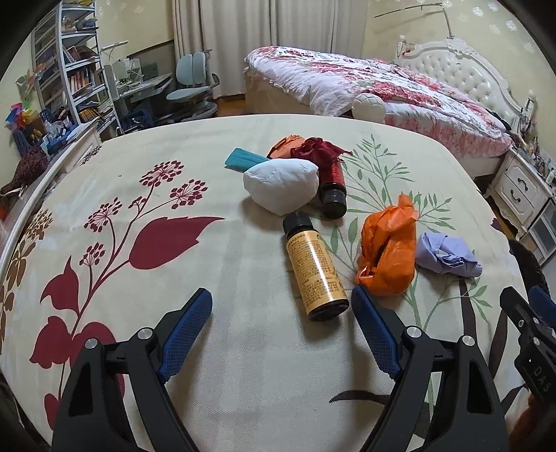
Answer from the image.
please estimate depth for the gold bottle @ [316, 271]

The depth is 11 centimeters.

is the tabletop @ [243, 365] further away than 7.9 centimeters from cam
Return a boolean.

True

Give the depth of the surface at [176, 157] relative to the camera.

24 centimeters or so.

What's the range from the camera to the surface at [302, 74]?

It's 68 centimeters away.

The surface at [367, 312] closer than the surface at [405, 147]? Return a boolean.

True

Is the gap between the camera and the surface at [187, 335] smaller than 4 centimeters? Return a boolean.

False

